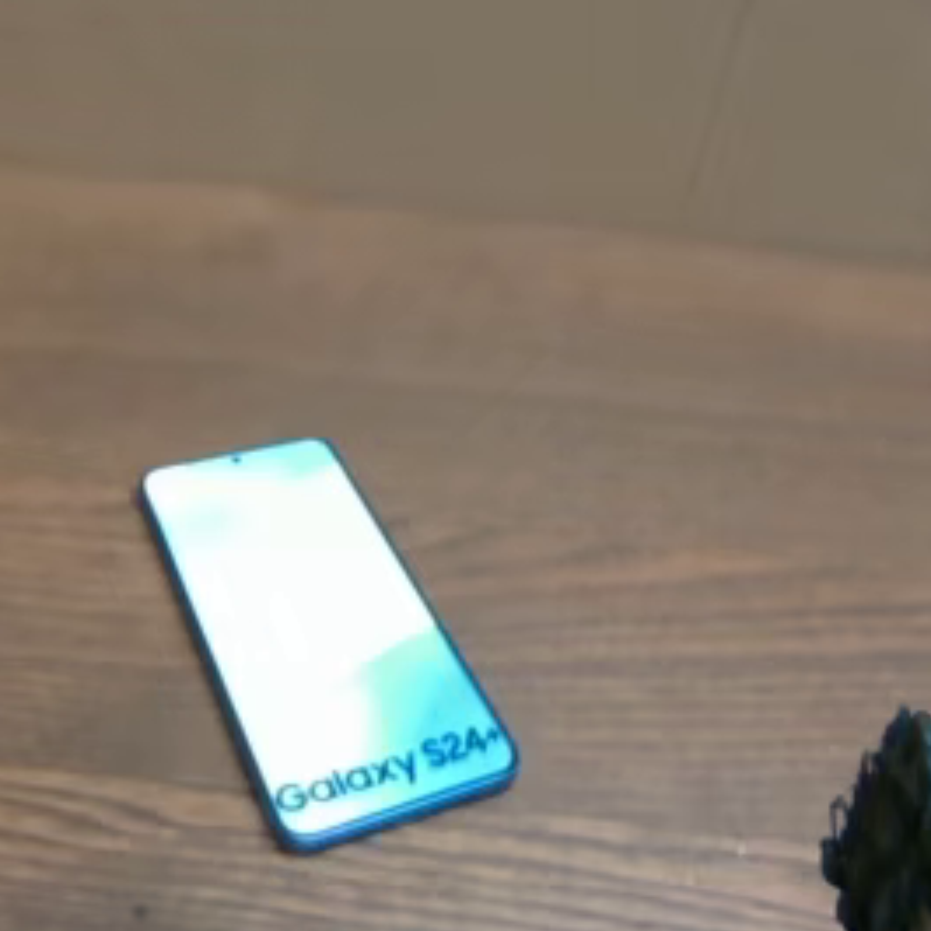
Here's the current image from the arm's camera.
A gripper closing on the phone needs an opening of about 2.9in.
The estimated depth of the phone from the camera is 13.1in.
